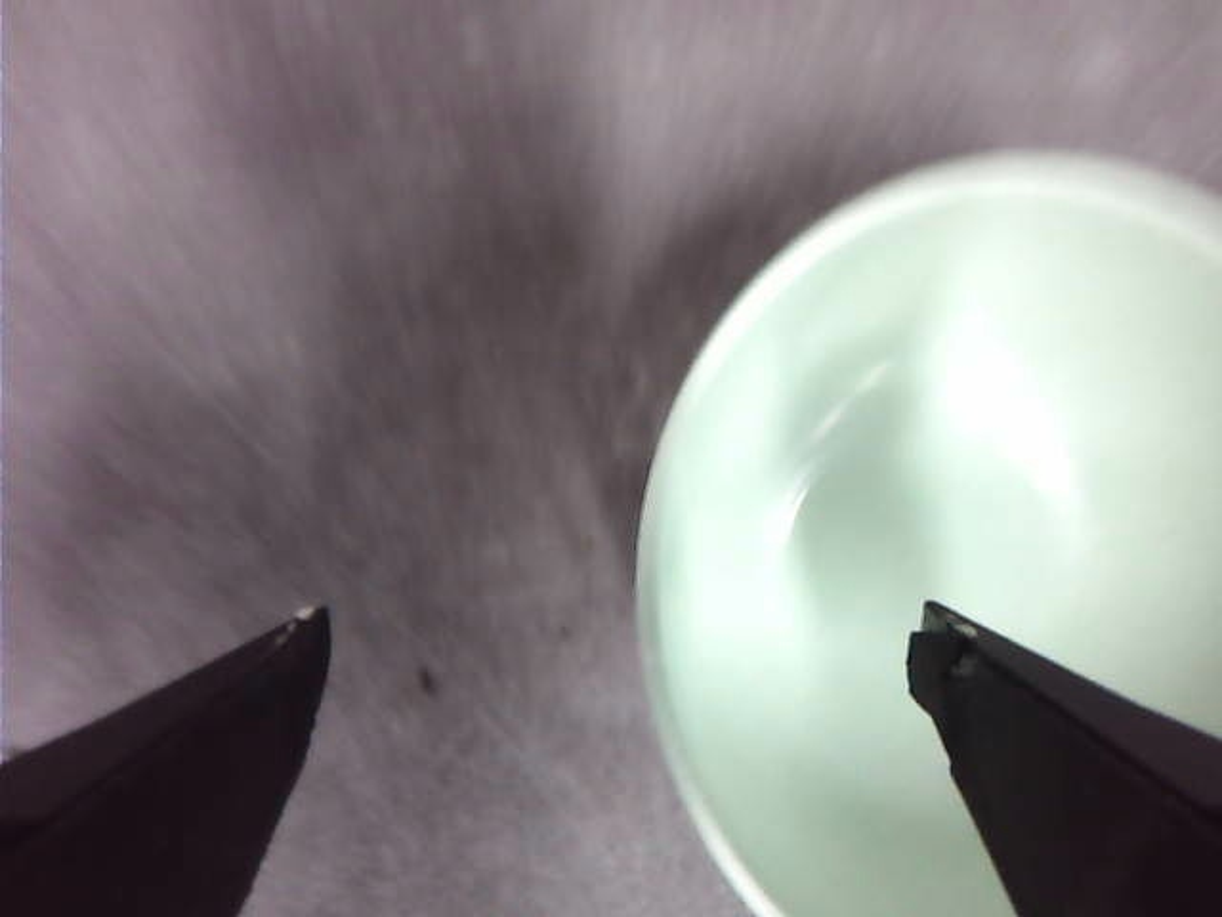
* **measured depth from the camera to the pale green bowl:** 18.9 cm
